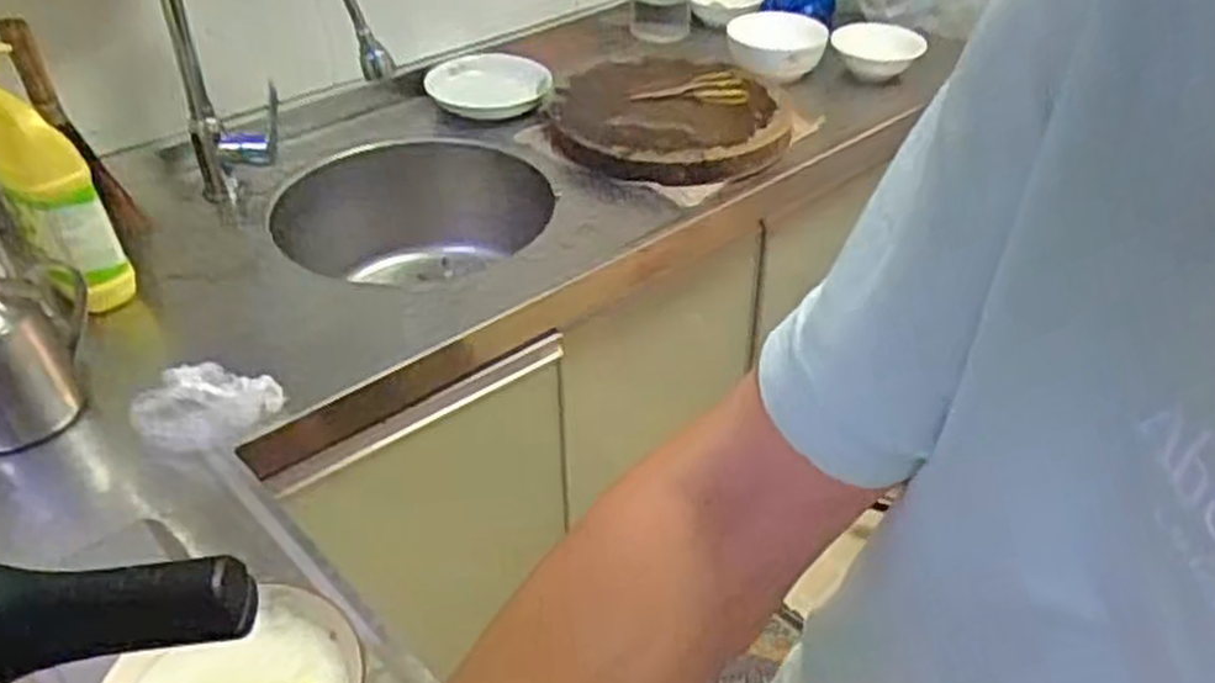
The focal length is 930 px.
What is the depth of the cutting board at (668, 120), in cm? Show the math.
Edge pixels: (544, 118), (790, 118)
True span ≈ 36.0 cm
Span in pixels = 790 − 544 = 246 px
Depth = focal length × true span ÷ span in pixels = 930 × 36.0 ÷ 246 = 136.1 cm
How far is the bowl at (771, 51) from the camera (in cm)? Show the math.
Edge pixels: (726, 41), (828, 41)
True span ≈ 16.3 cm
Span in pixels = 828 − 726 = 102 px
Depth = focal length × true span ÷ span in pixels = 930 × 16.3 ÷ 102 = 148.6 cm
